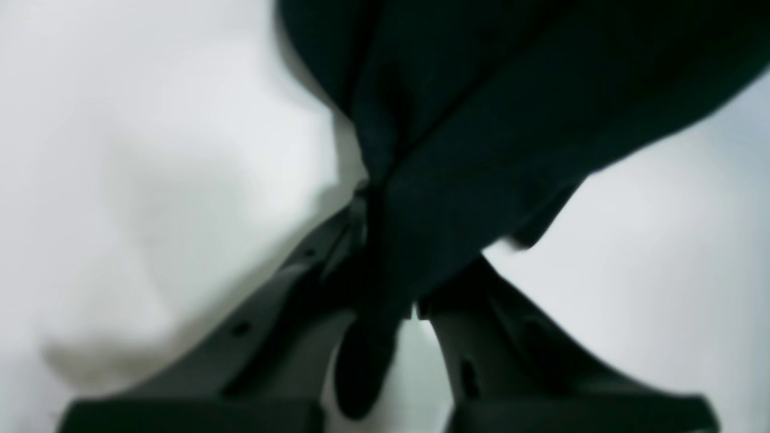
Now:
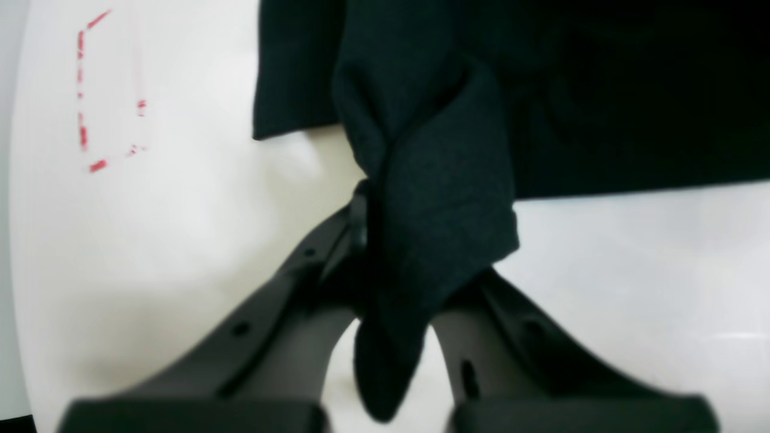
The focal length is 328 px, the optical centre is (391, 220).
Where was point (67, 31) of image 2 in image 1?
out of view
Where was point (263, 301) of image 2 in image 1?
on the gripper
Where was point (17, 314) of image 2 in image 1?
out of view
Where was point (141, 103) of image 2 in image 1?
out of view
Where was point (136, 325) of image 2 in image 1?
out of view
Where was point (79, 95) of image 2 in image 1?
out of view
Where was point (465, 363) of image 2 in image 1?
on the gripper
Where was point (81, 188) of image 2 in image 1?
out of view
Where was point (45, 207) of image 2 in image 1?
out of view
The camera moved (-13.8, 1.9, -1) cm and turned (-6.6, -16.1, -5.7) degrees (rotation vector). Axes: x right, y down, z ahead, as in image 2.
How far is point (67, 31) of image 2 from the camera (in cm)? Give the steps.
In image 1: out of view, so can't triangulate
Depth ≈ 34.4 cm
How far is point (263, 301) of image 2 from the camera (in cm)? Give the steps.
In image 1: it moves with the camera, so can't triangulate
Depth ≈ 6.9 cm
